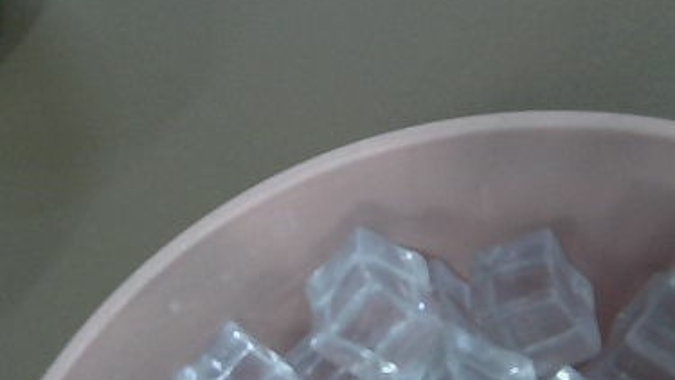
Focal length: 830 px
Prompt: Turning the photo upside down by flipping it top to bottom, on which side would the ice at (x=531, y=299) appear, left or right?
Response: Right.

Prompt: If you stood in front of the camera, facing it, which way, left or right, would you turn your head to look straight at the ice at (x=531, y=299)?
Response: Left.

